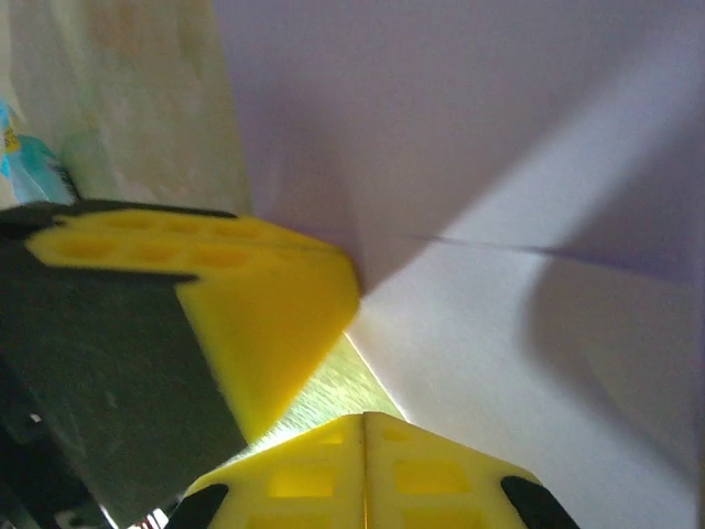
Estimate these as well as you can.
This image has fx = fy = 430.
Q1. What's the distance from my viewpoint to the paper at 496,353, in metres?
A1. Looks like 0.083 metres.

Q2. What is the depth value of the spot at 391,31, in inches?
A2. About 3.0 inches.

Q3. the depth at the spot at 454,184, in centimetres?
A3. Approximately 7.7 centimetres.

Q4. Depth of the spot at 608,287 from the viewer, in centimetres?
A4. 6.5 centimetres from the camera.

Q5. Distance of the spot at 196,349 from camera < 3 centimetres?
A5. no

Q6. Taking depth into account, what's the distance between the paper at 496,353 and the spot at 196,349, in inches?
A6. It comes to 2.2 inches.

